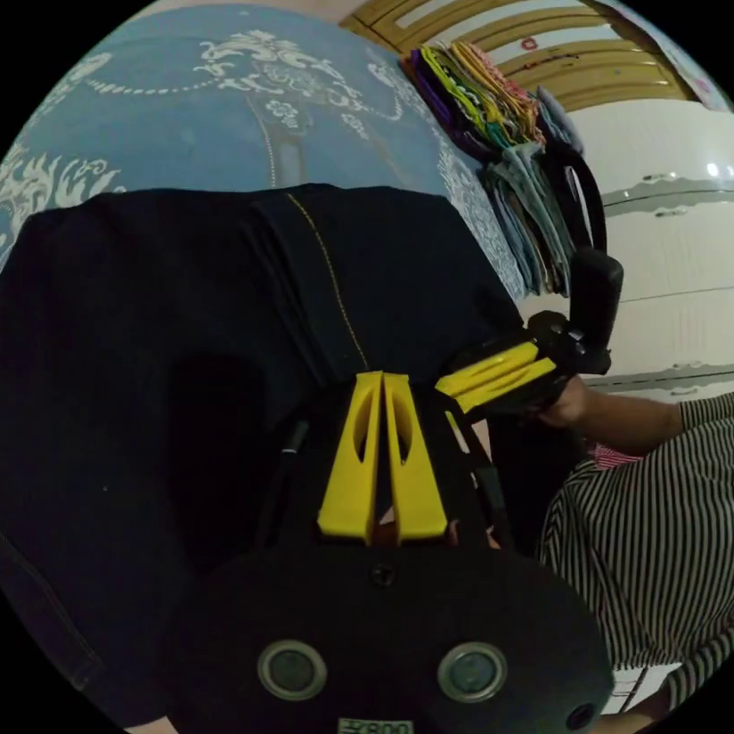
How far into the scene is the spot at pixel (311, 186), counting from the camera, in cm? No need to be exact. Answer in JSON. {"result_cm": 16}
Depth to the dark blue jeans at (175, 324), please. Use cm. No need to be exact. Answer in JSON. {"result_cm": 10}
Compare the depth of the spot at pixel (436, 521) and the spot at pixel (244, 182); which is closer to the camera? Answer in JSON. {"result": "spot at pixel (436, 521)"}
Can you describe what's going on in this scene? A dark garment with yellow-orange stitching is spread out on a bed with a blue patterned cover, with yellow-fingered grippers positioned at it. A person in a striped top is on the right, with a hand at one of the grippers. Stacks of folded fabric sit at the far side of the bed, near white drawers.
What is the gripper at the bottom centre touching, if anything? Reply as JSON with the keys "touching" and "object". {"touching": true, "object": "dark denim garment"}
How far does the camera sit from the spot at pixel (200, 235), in cm? No need to be exact. Answer in JSON. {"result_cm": 11}
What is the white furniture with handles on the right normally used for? It is normally used for storing clothes and other household items.
